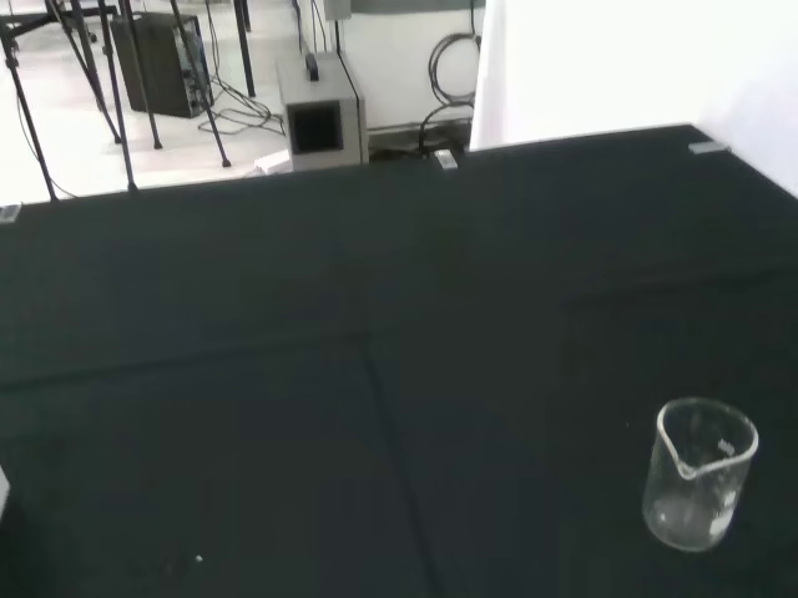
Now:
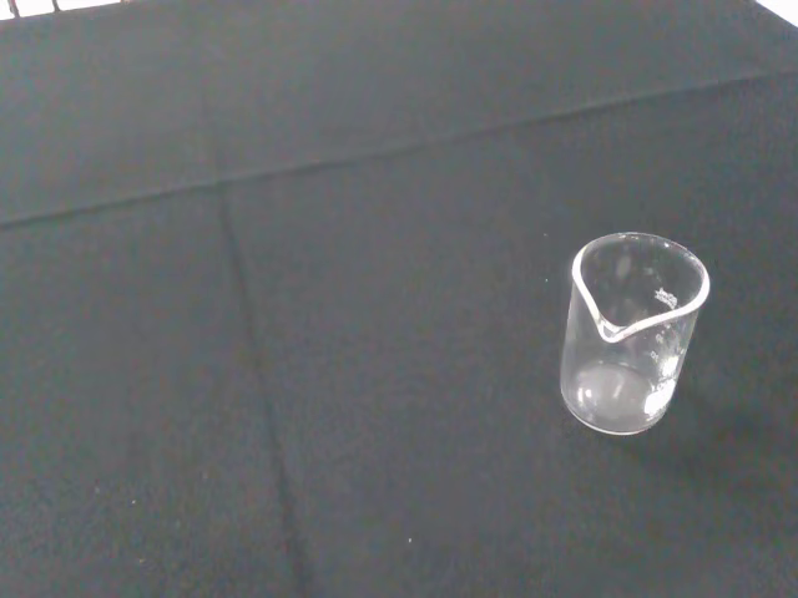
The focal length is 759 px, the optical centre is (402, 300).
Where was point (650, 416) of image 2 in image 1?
[713, 537]
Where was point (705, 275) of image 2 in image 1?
[755, 432]
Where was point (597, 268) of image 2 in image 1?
[676, 422]
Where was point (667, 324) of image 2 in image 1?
[728, 467]
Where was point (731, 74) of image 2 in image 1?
[768, 258]
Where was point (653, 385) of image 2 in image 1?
[717, 513]
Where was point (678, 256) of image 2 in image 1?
[736, 416]
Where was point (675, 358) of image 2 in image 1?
[733, 493]
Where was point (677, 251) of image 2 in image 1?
[735, 413]
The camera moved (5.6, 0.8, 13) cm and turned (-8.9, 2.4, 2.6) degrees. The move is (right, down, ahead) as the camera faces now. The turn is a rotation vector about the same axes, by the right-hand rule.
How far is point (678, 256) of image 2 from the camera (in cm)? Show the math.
Match in image 1: (736, 416)
Lens distortion: small
Corrected for the turn = (736, 416) rotated by (8.9, -2.4, -2.6) degrees = (698, 282)
Parallax in y = 282 − 256 = 26 px
Pixels from centre = 282 − 300 = -18 px
Depth = (focal length × move down − pixels from centre × move ahead) / parallax = (759 × 0.8 − (-18) × 13) / 26 = (607.2 − (-234)) / 26 = 841.2 / 26 = 32.4 cm
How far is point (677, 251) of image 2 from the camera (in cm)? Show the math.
Match in image 1: (735, 413)
Lens distortion: small
Corrected for the turn = (735, 413) rotated by (8.9, -2.4, -2.6) degrees = (697, 279)
Parallax in y = 279 − 251 = 28 px
Pixels from centre = 279 − 300 = -21 px
Depth = (focal length × move down − pixels from centre × move ahead) / parallax = (759 × 0.8 − (-21) × 13) / 28 = (607.2 − (-273)) / 28 = 880.2 / 28 = 31.4 cm
